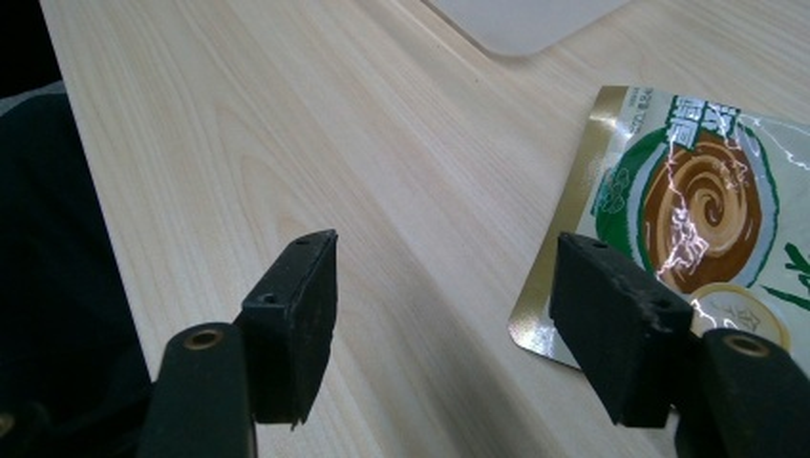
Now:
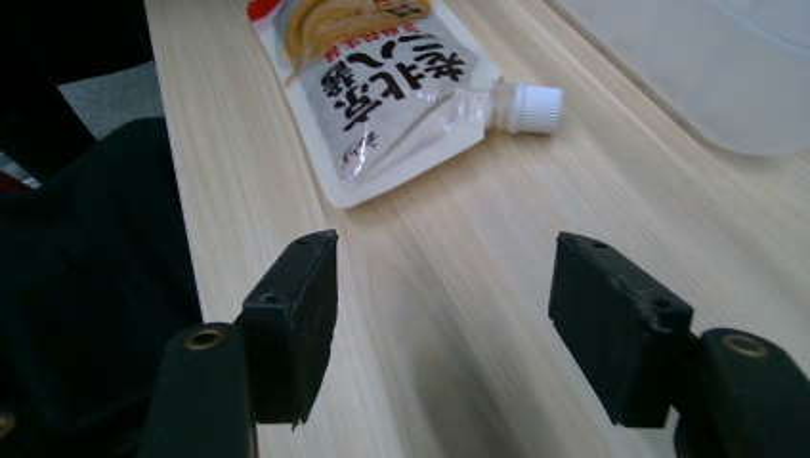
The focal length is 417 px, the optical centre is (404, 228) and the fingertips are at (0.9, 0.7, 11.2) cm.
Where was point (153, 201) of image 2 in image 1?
[60, 162]
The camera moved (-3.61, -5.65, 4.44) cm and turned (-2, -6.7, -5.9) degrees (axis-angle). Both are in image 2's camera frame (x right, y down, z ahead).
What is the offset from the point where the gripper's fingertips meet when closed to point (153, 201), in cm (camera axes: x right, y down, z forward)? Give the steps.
Match in image 1: (60, 162)
Lens distortion: small
Corrected for the turn = (60, 162) rotated by (2, 6.7, 5.9) degrees = (141, 123)
Parallax in y = 123 - 201 = -78 px
Pixels from centre = 123 - 228 = -105 px
Depth = (focal length * move down - pixels from centre * move ahead) / parallax = (417 * (-5.65) - (-105) * 4.44) / (-78) = (-2356.05 - (-466.2)) / (-78) = -1889.85 / (-78) = 24.2 cm
Right of the camera = (x - centre x) * depth / focal length = (153 - 404) * 24.2 / 417 = -14.6 cm
Down from the camera = (y - centre y) * depth / focal length = (201 - 228) * 24.2 / 417 = -1.6 cm
From the fingertips = (right, down, depth) - fingertips = (-14.6, -1.6, 24.2) - (0.9, 0.7, 11.2) = (-15.5, -2.3, 13.0) cm
If I closed now, would that point be between the fingertips? no
